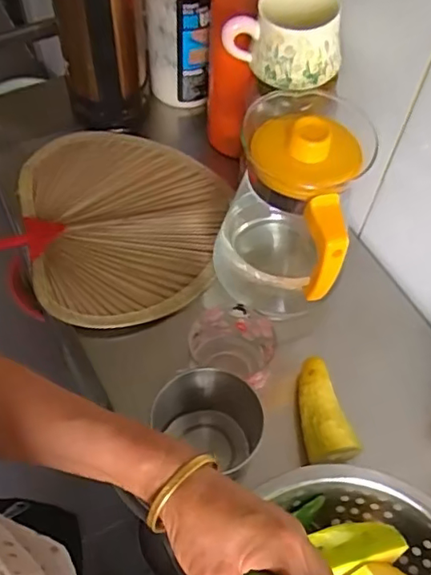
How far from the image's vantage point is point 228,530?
0.985ft

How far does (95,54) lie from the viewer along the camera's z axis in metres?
0.797

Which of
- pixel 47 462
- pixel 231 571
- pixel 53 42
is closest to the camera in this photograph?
pixel 231 571

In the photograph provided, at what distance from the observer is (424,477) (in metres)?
0.624

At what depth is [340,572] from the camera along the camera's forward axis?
1.458ft

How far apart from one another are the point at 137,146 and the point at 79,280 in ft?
0.749

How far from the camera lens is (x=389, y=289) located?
72.8 cm

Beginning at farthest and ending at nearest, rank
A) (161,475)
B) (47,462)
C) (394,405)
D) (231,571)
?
(394,405) → (47,462) → (161,475) → (231,571)

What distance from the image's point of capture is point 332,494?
0.514 meters

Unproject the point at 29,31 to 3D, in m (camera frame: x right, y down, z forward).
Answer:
(-0.246, -0.329, 0.801)

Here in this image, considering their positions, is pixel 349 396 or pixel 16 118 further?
pixel 16 118

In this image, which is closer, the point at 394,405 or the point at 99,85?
the point at 394,405

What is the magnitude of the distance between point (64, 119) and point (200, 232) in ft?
1.136

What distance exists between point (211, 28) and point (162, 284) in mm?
354

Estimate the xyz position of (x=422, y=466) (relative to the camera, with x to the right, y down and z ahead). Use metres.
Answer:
(0.240, 0.210, 0.626)

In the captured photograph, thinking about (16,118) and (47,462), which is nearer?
(47,462)

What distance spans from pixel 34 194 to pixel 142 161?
0.152 meters

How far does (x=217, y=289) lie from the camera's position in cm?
70.9

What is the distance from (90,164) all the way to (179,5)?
22.8 cm

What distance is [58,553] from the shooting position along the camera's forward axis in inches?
16.01

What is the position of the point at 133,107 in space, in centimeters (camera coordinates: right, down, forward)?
(-11.0, -23.3, 79.7)

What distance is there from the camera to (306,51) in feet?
1.971

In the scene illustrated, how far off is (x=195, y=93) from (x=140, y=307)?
0.366 meters
